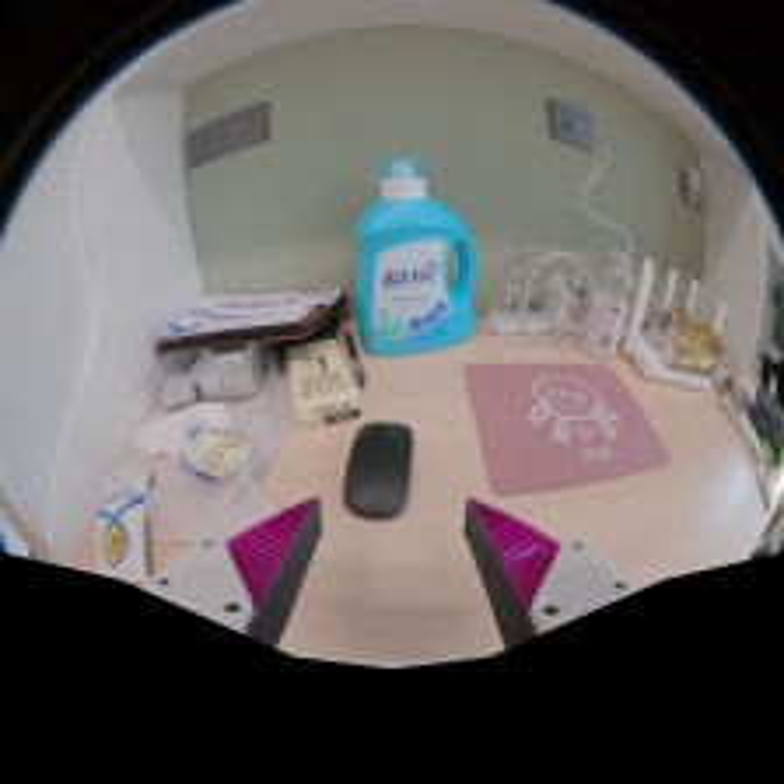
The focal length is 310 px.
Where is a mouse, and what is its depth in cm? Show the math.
Location: (379, 463)
Edge pixels: (346, 467), (409, 473)
Apparent size = sqrt((409 - 346)**2 + (473 - 467)**2) = 63 px
Actual size ~ 5.6 cm
Distance from the camera = focal length * actual size / apparent size = 310 * 5.6 / 63 = 27.6 cm
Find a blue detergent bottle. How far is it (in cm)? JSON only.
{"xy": [407, 302], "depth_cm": 39.4}
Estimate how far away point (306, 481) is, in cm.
28.0
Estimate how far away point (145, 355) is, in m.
0.36
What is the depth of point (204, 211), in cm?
41.4
